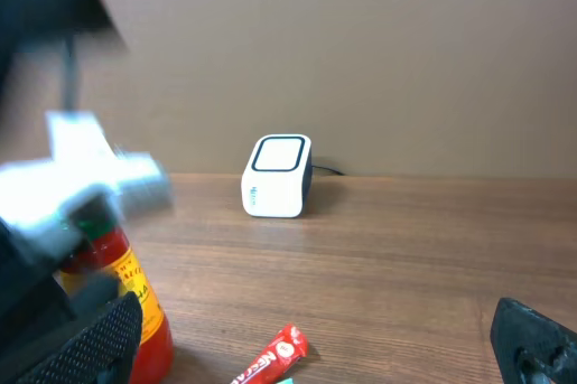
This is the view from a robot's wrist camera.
**Question:** Which of the small scanner at (279,167) or the bottle at (110,255) would a ball rolled straight from the camera at constant speed hit first, if aimed at each in turn?
**Answer:** The bottle

**Question:** Which should a helper touch first if told to work through the objects from right to left in this photo, the bottle at (110,255) or the small scanner at (279,167)?
**Answer:** The small scanner

**Question:** If both were identical tools, which would look smaller to this wrist camera, the bottle at (110,255) or the small scanner at (279,167)?
**Answer:** The small scanner

**Question:** To crop this photo so the bottle at (110,255) stays in but the small scanner at (279,167) is cut off, which side should I trim from, right or left?
**Answer:** Right

**Question:** If the photo is revealed on screen with an upward wipe, which of the small scanner at (279,167) or the bottle at (110,255) shows up first?
**Answer:** The bottle

